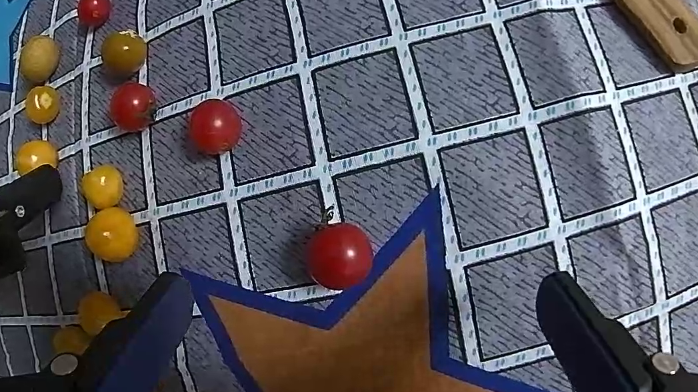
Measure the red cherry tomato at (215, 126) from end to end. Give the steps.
Real span ≈ 2.0 cm
Opposite edges: (215, 99), (215, 154)
Span in pixels = 154 − 99 = 55 px
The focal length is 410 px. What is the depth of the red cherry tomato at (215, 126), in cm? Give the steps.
Distance = focal length × real span ÷ span in pixels = 410 × 2.0 ÷ 55 = 14.9 cm
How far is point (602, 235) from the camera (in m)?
0.130
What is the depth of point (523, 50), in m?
0.146
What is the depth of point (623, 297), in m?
0.125
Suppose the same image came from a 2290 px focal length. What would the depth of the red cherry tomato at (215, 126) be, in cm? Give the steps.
Distance = focal length × real span ÷ span in pixels = 2290 × 2.0 ÷ 55 = 83.3 cm
